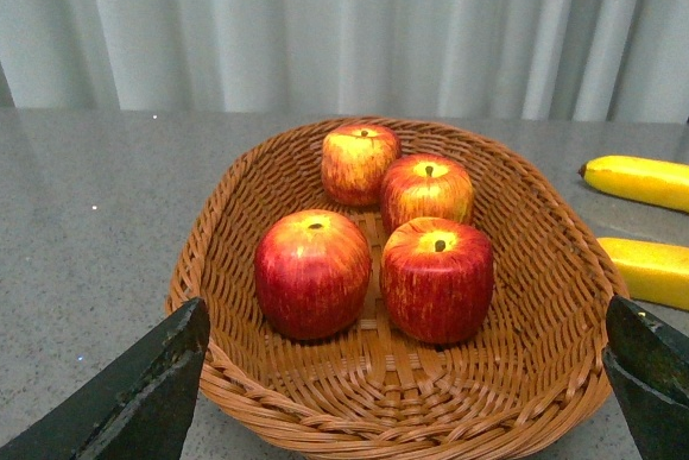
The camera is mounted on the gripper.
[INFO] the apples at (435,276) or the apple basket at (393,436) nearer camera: apple basket
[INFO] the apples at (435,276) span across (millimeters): 62
